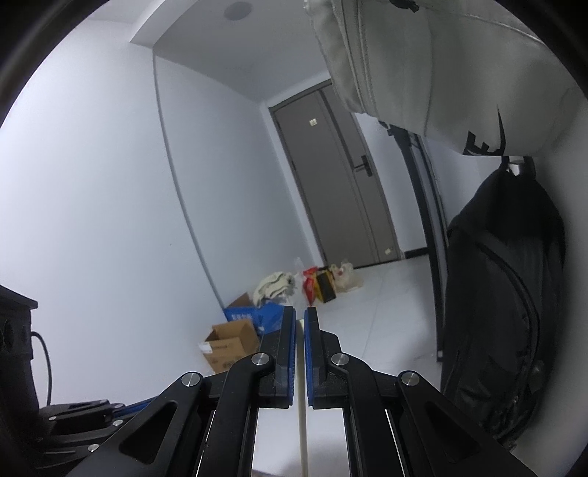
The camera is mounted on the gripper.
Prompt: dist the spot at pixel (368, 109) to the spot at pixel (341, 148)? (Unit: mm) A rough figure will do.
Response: About 2164 millimeters

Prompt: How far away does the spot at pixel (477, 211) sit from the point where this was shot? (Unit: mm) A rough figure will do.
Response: About 216 millimeters

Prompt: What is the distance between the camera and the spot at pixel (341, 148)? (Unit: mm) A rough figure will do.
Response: About 2073 millimeters

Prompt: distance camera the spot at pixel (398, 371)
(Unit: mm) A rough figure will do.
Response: About 845 millimeters

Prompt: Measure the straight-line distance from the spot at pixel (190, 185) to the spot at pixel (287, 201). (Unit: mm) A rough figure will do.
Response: About 1212 millimeters

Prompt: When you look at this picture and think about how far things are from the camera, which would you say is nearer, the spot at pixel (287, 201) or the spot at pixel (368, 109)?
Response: The spot at pixel (368, 109)

